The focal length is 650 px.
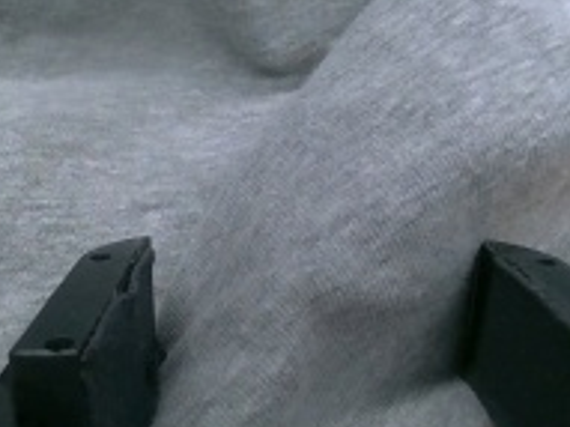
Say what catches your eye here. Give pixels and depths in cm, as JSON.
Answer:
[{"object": "cloth", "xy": [335, 195], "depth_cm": 8.9}]

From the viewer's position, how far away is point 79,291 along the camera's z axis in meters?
0.079

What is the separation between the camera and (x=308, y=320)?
3.30 inches

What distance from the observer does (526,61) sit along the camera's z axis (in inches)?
4.08

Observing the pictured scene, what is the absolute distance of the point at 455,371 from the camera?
0.310 ft

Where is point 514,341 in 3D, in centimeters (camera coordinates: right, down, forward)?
(2.9, 1.6, 8.2)

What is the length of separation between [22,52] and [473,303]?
0.314ft

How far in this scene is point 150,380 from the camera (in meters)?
0.088

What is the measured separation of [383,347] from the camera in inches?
3.50

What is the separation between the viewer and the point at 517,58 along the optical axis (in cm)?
10.5

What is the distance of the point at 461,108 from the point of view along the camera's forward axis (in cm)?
9.2

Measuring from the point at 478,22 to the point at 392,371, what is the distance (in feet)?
0.174

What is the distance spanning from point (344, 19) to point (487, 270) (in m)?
0.069

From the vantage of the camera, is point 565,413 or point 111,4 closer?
point 565,413

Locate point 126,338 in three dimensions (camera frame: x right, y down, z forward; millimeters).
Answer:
(-20, 16, 80)

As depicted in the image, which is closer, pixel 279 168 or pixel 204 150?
pixel 279 168

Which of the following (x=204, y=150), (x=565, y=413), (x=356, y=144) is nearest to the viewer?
(x=565, y=413)
